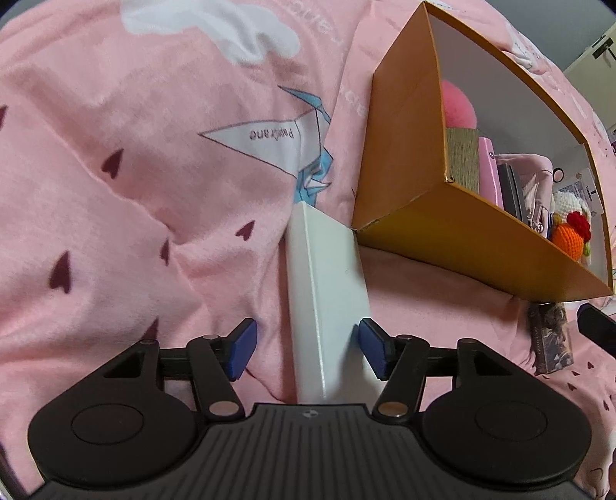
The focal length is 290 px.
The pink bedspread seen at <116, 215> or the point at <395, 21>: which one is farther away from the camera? The point at <395, 21>
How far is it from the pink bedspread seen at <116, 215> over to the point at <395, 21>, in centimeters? Around 41.7 centimetres
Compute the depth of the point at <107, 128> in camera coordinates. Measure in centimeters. Around 9.9 centimetres
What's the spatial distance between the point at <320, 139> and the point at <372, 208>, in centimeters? Around 6.8 centimetres
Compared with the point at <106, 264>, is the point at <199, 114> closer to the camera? No
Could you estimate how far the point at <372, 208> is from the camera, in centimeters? Around 19.5 centimetres
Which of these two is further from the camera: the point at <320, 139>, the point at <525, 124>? The point at <525, 124>
